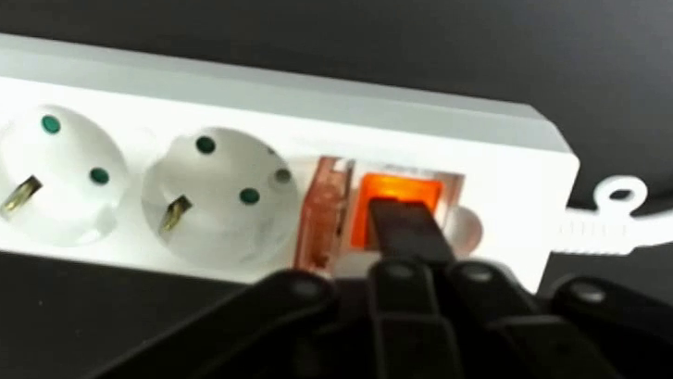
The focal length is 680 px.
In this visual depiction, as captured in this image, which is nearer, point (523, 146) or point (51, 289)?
point (523, 146)

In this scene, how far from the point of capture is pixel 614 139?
0.206 meters

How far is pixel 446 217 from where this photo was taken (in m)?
0.178

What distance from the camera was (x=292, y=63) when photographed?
0.193m

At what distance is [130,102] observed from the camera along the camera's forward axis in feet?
0.530

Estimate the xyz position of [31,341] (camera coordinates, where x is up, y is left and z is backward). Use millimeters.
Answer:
(-54, 109, -235)

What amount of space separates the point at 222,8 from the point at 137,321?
4.44 inches

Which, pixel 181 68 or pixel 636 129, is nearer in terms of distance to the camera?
pixel 181 68

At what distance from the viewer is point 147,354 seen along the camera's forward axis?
0.100 metres

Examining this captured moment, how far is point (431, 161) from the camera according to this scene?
168 mm

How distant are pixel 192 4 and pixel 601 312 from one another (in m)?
0.129

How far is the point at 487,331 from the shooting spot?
111 millimetres

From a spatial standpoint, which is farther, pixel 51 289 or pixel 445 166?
pixel 51 289

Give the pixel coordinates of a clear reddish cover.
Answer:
(324,215)

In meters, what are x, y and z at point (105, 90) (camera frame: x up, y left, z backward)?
(0.024, 0.057, -0.161)

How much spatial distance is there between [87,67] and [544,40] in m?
0.124

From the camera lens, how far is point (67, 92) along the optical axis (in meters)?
0.160

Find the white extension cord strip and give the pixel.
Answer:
[127,86]

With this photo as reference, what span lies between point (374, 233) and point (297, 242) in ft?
0.091
